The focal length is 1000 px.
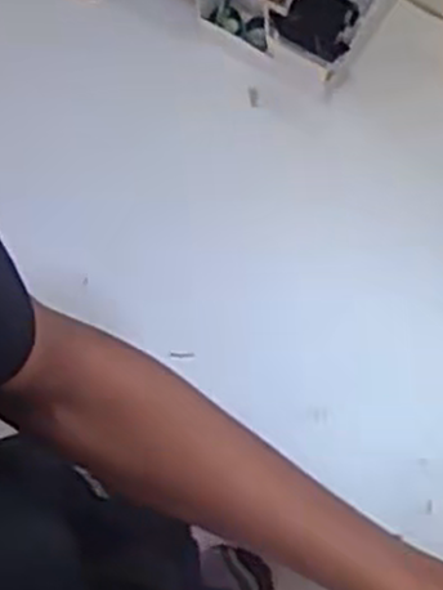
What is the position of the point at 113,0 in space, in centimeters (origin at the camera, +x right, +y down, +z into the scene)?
(-10.3, -28.2, 94.9)

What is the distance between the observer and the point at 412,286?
0.868 meters

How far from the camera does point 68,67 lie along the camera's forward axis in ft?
3.097

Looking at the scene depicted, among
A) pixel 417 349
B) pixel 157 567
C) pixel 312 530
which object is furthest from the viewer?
pixel 417 349

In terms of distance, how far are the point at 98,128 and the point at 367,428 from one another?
1.206 ft

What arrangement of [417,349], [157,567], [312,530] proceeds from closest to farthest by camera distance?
[312,530] < [157,567] < [417,349]

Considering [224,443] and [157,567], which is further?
[157,567]

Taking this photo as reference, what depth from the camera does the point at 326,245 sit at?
34.94 inches

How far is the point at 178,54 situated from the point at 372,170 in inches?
8.28

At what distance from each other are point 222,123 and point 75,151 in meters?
0.139

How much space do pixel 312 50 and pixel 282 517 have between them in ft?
1.451

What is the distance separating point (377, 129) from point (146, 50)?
0.229m

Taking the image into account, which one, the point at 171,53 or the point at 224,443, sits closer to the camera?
the point at 224,443

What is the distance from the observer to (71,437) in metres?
0.517

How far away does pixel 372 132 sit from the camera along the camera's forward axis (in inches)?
35.47

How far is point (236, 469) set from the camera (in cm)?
50.9

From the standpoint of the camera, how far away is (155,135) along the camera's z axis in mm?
920

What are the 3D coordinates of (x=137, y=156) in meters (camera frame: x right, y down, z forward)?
(-0.077, -0.127, 0.918)

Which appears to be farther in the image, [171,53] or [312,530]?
[171,53]

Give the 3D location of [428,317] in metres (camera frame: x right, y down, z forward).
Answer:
(0.176, 0.019, 0.857)

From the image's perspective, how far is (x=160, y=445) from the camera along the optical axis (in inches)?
20.08

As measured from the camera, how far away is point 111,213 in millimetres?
911

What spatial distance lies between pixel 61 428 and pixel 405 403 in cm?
39.2
